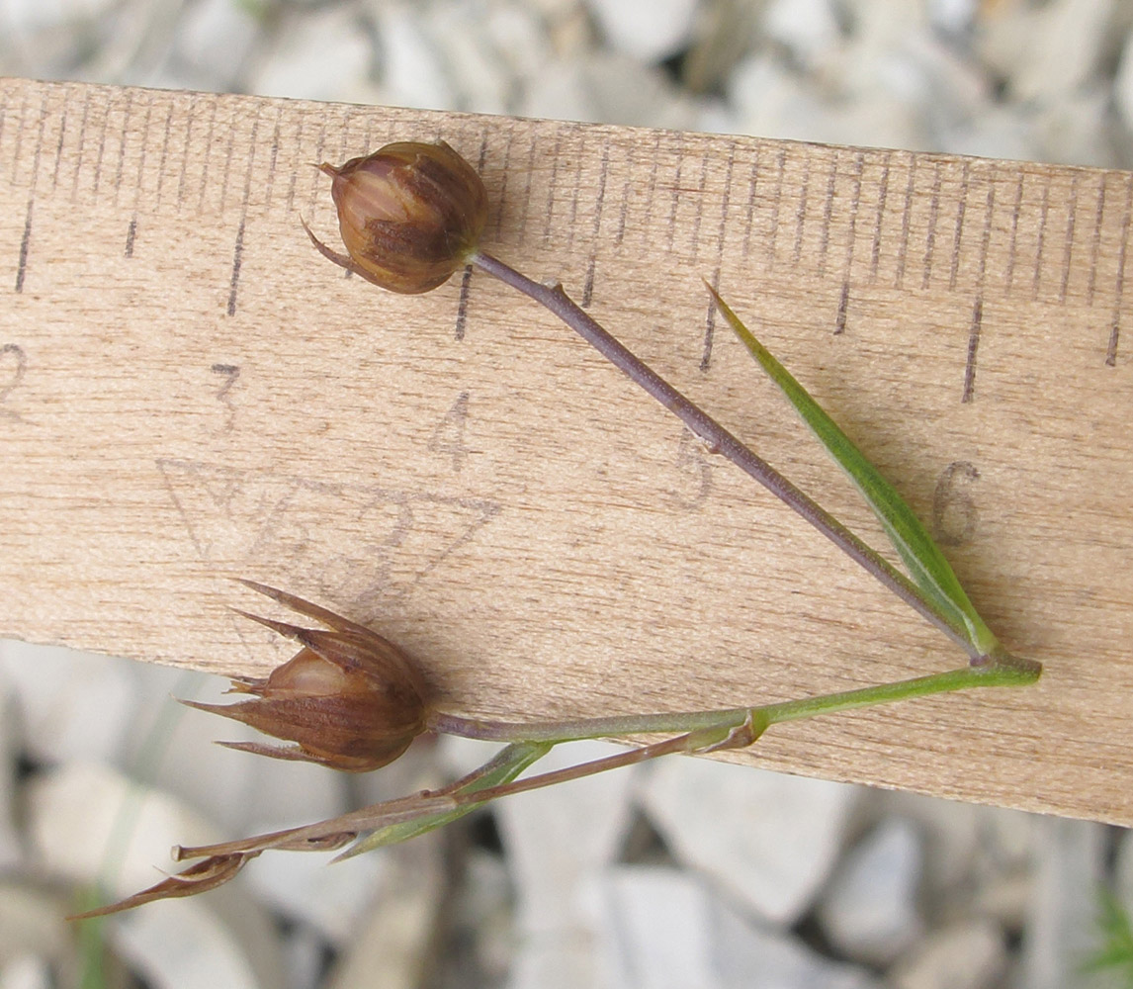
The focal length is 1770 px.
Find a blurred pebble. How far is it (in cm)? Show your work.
Location: (750, 828)
Endpoints: (644, 785), (831, 862)
Size in the image = √((831 − 644)² + (862 − 785)²) = 202 px
Actual size ≈ 1.3 cm
Distance = focal length × actual size / size in the image = 1770 × 1.3 / 202 = 11.4 cm
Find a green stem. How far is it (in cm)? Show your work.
Location: (630, 725)
Endpoints: (175, 854), (1031, 664)
Size in the image = √((1031 − 175)² + (854 − 664)²) = 877 px
Actual size ≈ 3.5 cm
Distance = focal length × actual size / size in the image = 1770 × 3.5 / 877 = 7.1 cm
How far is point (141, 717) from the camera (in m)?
0.131
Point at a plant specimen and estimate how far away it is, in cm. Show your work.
Location: (394, 699)
Endpoints: (102, 910), (829, 420)
Size in the image = √((829 − 102)² + (910 − 420)²) = 877 px
Actual size ≈ 3.6 cm
Distance = focal length × actual size / size in the image = 1770 × 3.6 / 877 = 7.3 cm
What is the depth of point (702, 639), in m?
0.076
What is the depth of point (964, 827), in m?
0.115
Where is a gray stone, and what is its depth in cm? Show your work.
Location: (561, 864)
Endpoints: (543, 987), (581, 742)
Size in the image = √((581 − 543)² + (987 − 742)²) = 248 px
Actual size ≈ 1.7 cm
Distance = focal length × actual size / size in the image = 1770 × 1.7 / 248 = 12.1 cm
